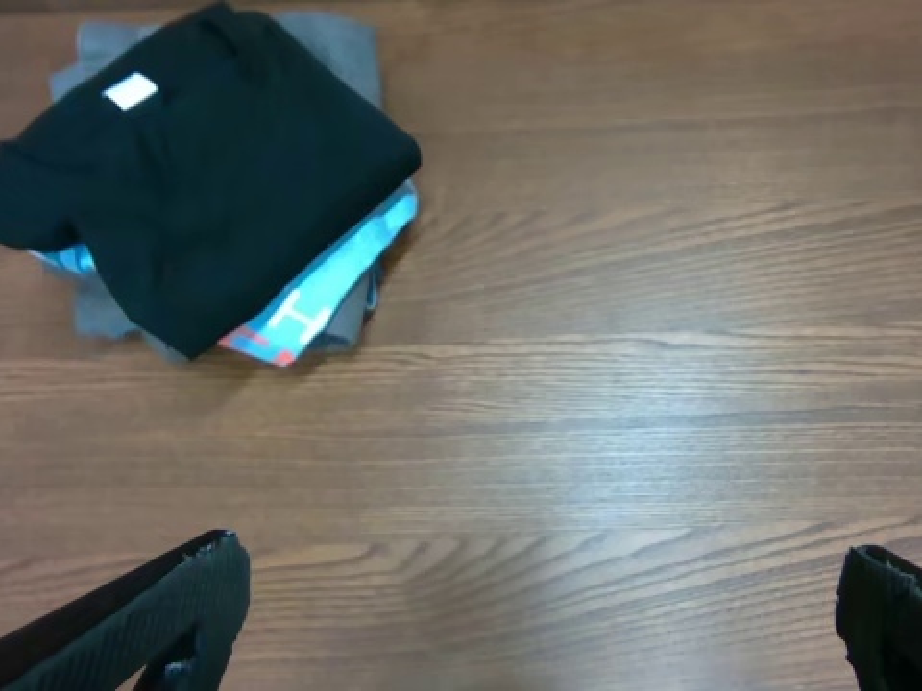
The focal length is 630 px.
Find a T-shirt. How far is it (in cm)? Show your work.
Position in the image: (200, 164)
Edges: (94, 77), (281, 288)
Size in the image = √((281 − 94)² + (288 − 77)²) = 282 px
Real size ≈ 19.7 cm
Distance from the camera = focal length × real size / size in the image = 630 × 19.7 / 282 = 44.0 cm
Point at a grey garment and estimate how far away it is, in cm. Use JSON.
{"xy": [325, 39], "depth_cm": 50.3}
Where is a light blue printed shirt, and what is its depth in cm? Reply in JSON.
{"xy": [325, 288], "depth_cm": 45.7}
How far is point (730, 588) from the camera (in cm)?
48.1
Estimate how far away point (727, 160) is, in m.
0.587
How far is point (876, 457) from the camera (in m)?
0.510
